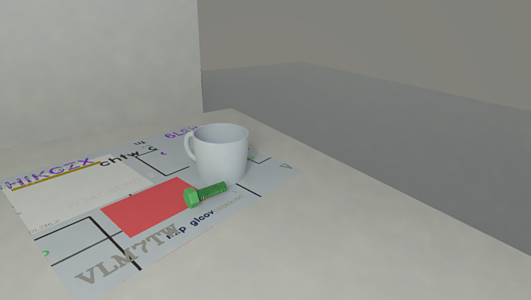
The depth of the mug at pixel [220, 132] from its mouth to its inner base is 2.7 inches.
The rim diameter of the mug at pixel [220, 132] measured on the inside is 3.3 inches.
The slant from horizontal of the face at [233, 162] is 86 degrees.
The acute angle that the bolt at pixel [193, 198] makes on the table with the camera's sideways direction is 38 degrees.
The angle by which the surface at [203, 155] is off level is 87 degrees.
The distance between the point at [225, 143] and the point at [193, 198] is 3.5 inches.
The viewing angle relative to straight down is 65 degrees.
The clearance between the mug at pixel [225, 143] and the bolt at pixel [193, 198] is 0.4 inches.
